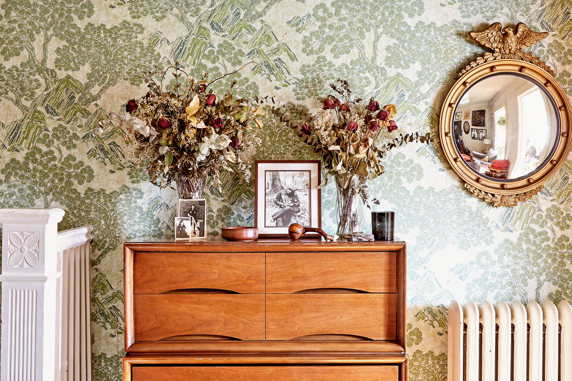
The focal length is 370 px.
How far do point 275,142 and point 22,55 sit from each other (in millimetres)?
1437

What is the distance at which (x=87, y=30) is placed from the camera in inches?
77.0

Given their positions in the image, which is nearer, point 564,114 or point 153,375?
point 153,375

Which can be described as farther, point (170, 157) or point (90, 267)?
point (90, 267)

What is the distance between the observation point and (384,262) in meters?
1.54

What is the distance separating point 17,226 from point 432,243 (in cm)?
187

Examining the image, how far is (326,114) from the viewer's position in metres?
1.68

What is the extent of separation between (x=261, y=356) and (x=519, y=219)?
153 cm

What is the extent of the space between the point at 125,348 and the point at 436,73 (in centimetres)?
199

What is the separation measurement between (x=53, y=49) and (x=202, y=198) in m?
1.22

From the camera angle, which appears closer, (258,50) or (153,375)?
(153,375)

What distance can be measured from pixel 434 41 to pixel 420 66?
0.16 m

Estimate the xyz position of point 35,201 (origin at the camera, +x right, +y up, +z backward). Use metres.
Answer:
(-1.34, -0.06, -1.96)

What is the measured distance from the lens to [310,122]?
1.86 m

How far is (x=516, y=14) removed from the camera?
1969 millimetres

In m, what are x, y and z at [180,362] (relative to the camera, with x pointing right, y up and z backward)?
(-0.43, -0.70, -1.49)

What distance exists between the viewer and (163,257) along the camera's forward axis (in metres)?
1.52

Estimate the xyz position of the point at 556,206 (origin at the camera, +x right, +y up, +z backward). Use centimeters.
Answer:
(146, -9, -197)

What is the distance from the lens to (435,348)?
1.96 m

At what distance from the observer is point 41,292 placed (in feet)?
4.28

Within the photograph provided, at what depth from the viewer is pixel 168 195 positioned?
1.95 meters
